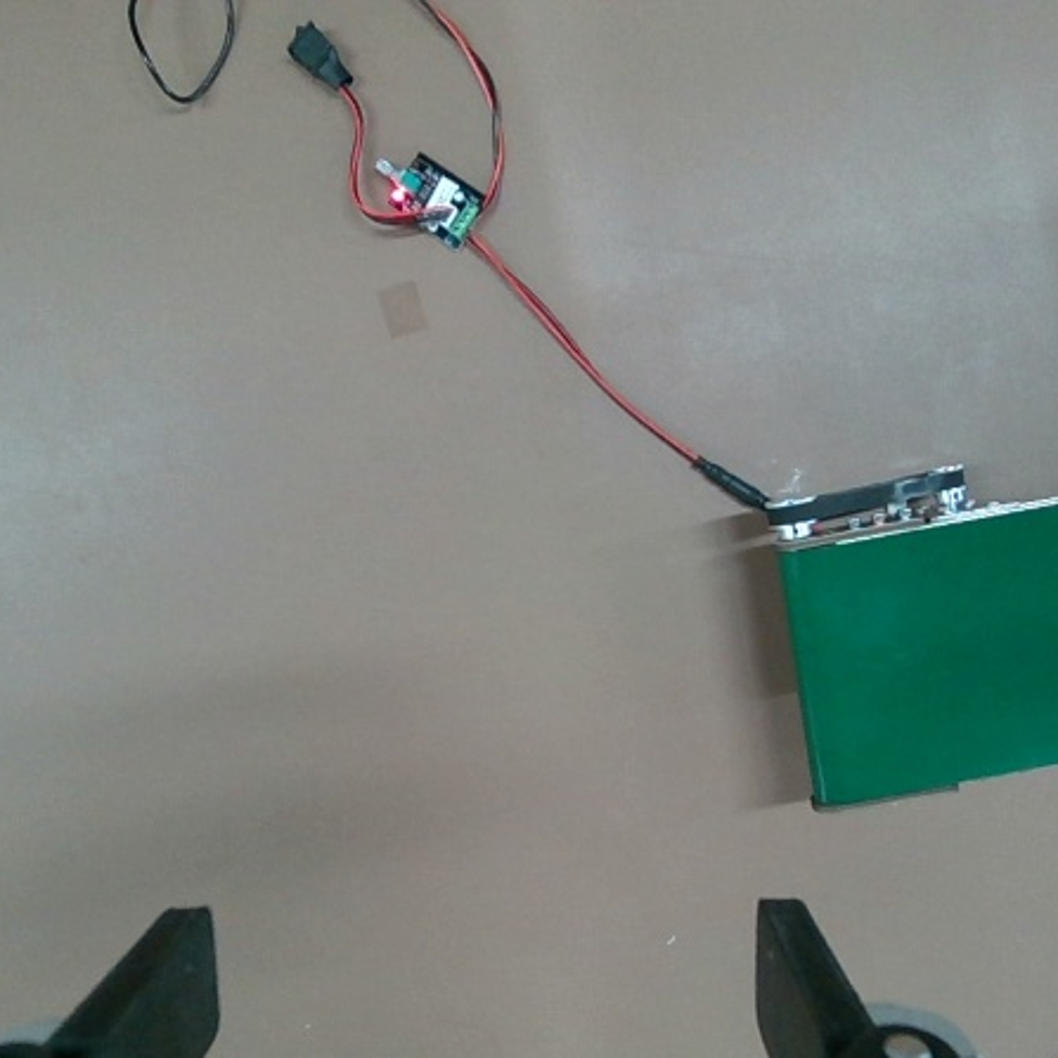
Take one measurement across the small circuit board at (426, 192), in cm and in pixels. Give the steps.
Actual span ≈ 6.6 cm
Opposite edges: (382, 161), (473, 225)
Span in the image = √((473 − 382)² + (225 − 161)²) = 111 px
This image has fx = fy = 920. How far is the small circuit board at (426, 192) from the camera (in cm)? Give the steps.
Distance from the camera = focal length × actual span / span in the image = 920 × 6.6 / 111 = 54.7 cm
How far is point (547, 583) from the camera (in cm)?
57.2
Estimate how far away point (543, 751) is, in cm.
58.6
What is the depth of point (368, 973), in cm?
60.4
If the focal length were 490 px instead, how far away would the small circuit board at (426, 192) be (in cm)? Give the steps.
Distance from the camera = focal length × actual span / span in the image = 490 × 6.6 / 111 = 29.1 cm
